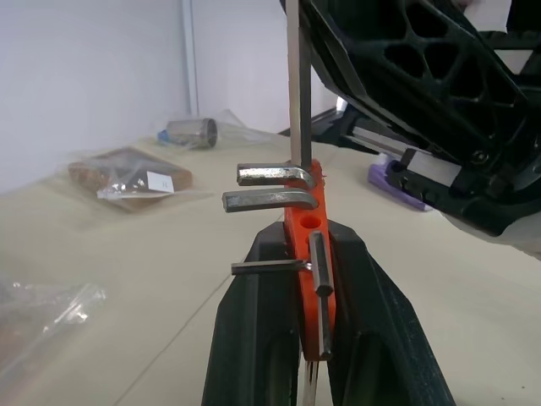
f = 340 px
Which one is less deep in the scene, point (315, 309) or point (147, 350)?
Point (315, 309)

how much deeper in the frame is point (92, 296) than point (269, 300)
(Unit: centimeters) Roughly is fine. Write numbers in words.
Twenty-six centimetres

depth check: point (226, 205) beyond point (180, 335)? (yes/no)
No

Less than 20 centimetres between the lens and point (535, 139)? (yes/no)
Yes

Find the distance between point (269, 300) and point (315, 309). (Unit: centimeters) Roughly is fine. Write numbers in words.
One centimetre

